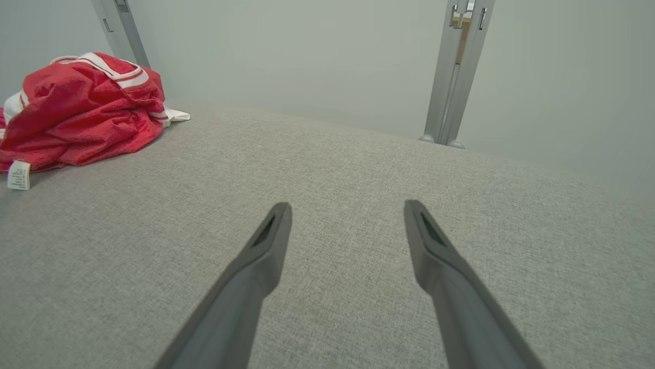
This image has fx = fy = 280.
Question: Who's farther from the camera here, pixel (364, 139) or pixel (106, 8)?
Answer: Pixel (106, 8)

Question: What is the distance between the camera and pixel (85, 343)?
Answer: 0.173 m

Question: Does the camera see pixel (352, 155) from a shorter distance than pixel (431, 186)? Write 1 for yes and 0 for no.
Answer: 0

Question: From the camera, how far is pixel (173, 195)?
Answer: 0.278 m

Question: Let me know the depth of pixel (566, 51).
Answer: 0.461 m

